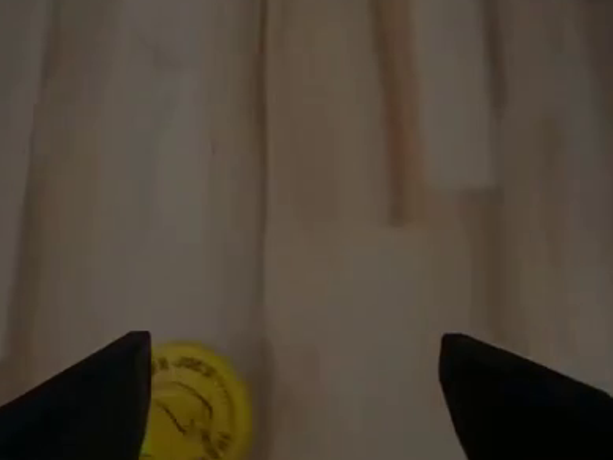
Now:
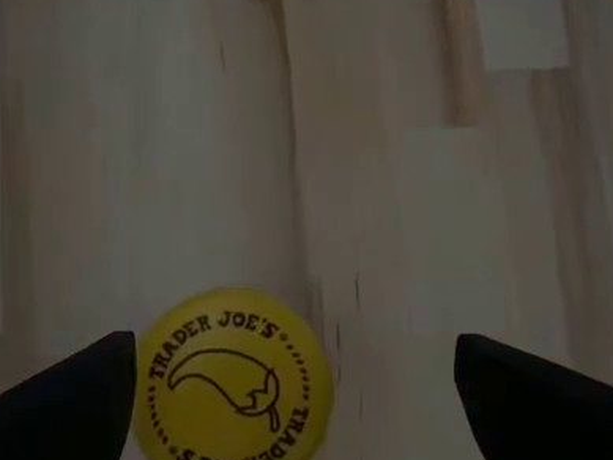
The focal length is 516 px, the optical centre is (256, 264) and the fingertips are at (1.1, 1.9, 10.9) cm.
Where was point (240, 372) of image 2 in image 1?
[185, 402]
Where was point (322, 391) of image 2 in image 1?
[245, 423]
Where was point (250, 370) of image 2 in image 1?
[192, 401]
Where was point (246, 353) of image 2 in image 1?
[191, 387]
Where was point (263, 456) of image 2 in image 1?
out of view
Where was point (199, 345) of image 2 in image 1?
[158, 379]
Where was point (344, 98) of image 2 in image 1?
[309, 194]
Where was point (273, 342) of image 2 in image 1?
[211, 382]
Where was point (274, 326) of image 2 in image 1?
[214, 371]
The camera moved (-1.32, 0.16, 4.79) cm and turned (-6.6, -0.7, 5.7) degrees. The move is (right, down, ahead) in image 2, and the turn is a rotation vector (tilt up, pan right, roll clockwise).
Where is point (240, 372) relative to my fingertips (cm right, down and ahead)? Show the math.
Match in image 1: (185, 402)
Lens distortion: small
Corrected for the turn = (185, 402) rotated by (6.6, 0.7, -5.7) degrees = (204, 346)
Shift in x = 204 - 240 = -36 px
Pixels from centre = 204 - 256 = -52 px
Depth = (focal length * move right - pixels from centre * move ahead) / shift = (516 * (-1.32) - (-52) * 4.79) / (-36) = (-681.12 - (-249.08)) / (-36) = -432.04 / (-36) = 12.0 cm
Right of the camera = (x - centre x) * depth / focal length = (240 - 256) * 12.0 / 516 = -0.4 cm
Down from the camera = (y - centre y) * depth / focal length = (372 - 264) * 12.0 / 516 = 2.5 cm
Offset = (right, down, depth) - fingertips = (-0.4, 2.5, 12.0) - (1.1, 1.9, 10.9) = (-1.5, 0.6, 1.1) cm
Between the fingers? maybe
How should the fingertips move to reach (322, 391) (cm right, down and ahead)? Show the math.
Match in image 1: (245, 423)
Lens distortion: small
Corrected for the turn = (245, 423) rotated by (6.6, 0.7, -5.7) degrees = (264, 360)
Shift in x = 264 - 322 = -58 px
Pixels from centre = 264 - 256 = 8 px
Depth = (focal length * move right - pixels from centre * move ahead) / shift = (516 * (-1.32) - 8 * 4.79) / (-58) = (-681.12 - 38.32) / (-58) = -719.44 / (-58) = 12.4 cm
Right of the camera = (x - centre x) * depth / focal length = (322 - 256) * 12.4 / 516 = 1.6 cm
Down from the camera = (y - centre y) * depth / focal length = (391 - 264) * 12.4 / 516 = 3.1 cm
Offset = (right, down, depth) - fingertips = (1.6, 3.1, 12.4) - (1.1, 1.9, 10.9) = (0.5, 1.2, 1.5) cm
Between the fingers? maybe
